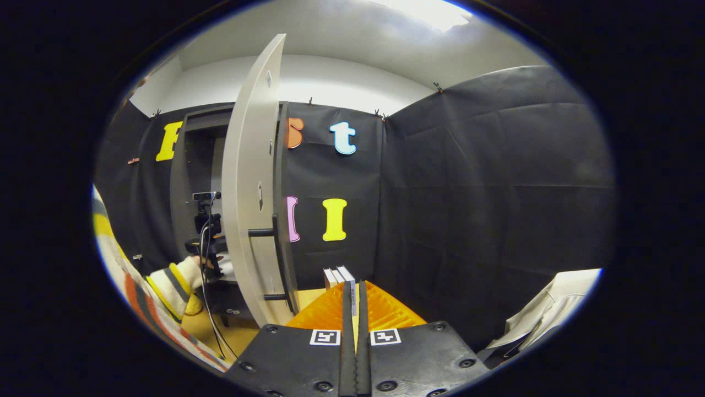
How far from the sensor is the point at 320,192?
2.045ft

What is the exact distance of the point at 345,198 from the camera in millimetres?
661

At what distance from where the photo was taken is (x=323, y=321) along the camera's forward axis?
7.0 centimetres

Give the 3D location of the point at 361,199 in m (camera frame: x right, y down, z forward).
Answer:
(0.030, -0.016, 0.688)

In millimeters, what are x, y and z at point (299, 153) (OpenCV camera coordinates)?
(-193, -198, 585)

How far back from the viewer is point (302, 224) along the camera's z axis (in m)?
0.602

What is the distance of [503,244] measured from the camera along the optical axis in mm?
306

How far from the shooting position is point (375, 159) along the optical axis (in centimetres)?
70.8

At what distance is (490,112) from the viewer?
0.993 feet

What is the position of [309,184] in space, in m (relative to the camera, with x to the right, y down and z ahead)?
(-0.155, -0.071, 0.607)

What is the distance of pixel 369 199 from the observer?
0.701 metres

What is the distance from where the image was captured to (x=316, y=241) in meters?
0.624

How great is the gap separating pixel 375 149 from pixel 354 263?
540 mm
